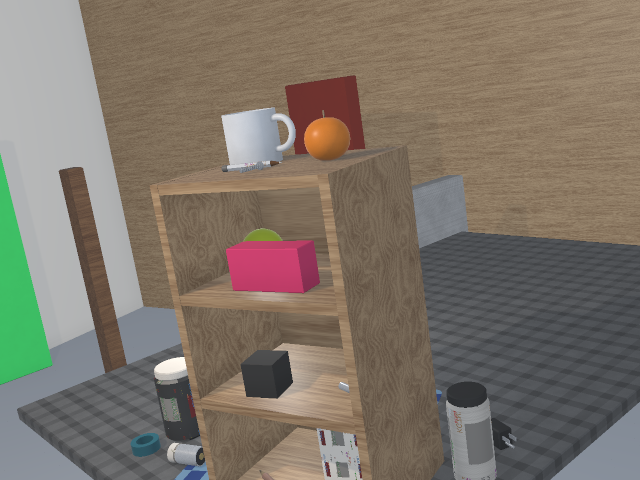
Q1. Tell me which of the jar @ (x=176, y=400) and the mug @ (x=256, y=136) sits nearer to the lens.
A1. the mug

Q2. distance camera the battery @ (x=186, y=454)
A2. approx. 119 cm

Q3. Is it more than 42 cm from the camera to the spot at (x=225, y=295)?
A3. yes

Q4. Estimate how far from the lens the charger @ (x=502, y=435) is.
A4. approx. 110 cm

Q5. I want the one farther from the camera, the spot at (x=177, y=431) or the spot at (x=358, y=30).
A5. the spot at (x=358, y=30)

